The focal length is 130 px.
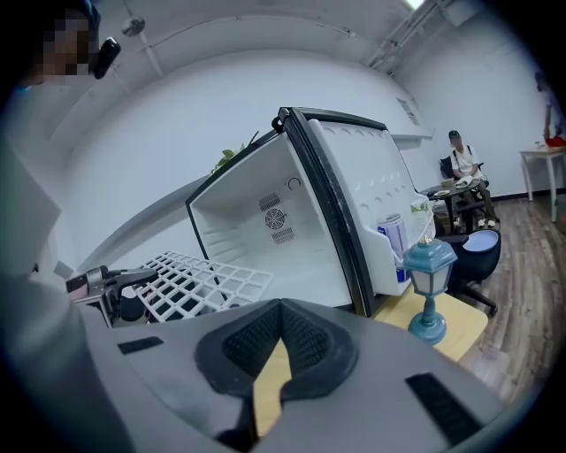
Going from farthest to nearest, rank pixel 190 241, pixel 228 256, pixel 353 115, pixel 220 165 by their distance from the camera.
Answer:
1. pixel 190 241
2. pixel 228 256
3. pixel 220 165
4. pixel 353 115

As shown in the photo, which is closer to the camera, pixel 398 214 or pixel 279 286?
pixel 398 214

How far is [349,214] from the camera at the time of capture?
203mm

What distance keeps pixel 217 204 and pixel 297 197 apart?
0.29m

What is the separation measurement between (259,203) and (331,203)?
1.204 feet

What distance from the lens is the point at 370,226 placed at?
0.23m

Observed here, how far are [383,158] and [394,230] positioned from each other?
0.23 m

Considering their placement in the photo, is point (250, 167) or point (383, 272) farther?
point (250, 167)

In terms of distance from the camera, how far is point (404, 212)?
29.0cm

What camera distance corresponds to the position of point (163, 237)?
2.560 ft

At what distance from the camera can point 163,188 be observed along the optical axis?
2.145 feet

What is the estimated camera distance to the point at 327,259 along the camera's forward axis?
45.6cm

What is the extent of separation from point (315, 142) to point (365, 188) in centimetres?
13.9

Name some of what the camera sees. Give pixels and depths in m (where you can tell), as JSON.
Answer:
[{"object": "fridge", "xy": [265, 220], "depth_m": 0.521}, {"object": "shelf", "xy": [191, 283]}]

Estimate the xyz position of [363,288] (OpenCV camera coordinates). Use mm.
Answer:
(148, 106, 213)

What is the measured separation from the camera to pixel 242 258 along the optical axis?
520 mm

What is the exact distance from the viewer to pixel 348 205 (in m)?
0.20

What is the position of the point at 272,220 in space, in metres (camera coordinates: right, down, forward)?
(-0.042, -0.041, 0.510)
